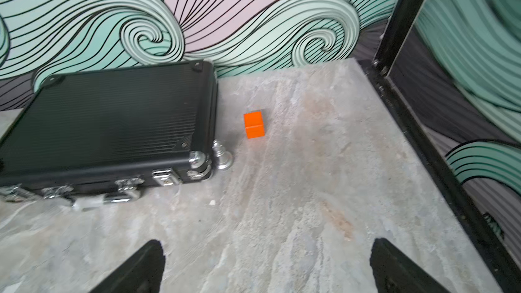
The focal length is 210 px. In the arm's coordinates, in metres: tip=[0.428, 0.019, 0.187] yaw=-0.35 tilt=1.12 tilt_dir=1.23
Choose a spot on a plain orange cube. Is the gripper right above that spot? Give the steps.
Plain orange cube: at (254, 124)
Spot straight below the gripper: (268, 283)
Error right in the picture ≈ -0.021 m
Error up in the picture ≈ 0.197 m
Picture right, in the arm's axes = (cos(yaw), sin(yaw)) = (cos(-0.35), sin(-0.35)) = (0.939, -0.343)
Picture up, in the arm's axes = (-sin(yaw), cos(yaw)) = (0.343, 0.939)
Move = error right * picture right + error up * picture up = -0.021 * (0.939, -0.343) + 0.197 * (0.343, 0.939) = (0.048, 0.192) m
New position = tip + move = (0.428, 0.019) + (0.048, 0.192) = (0.476, 0.211) m
Length of the move = sqrt(0.048^2 + 0.192^2) = 0.198 m
Lined up (within 0.02 m)? 0.198 >= 0.02, so no
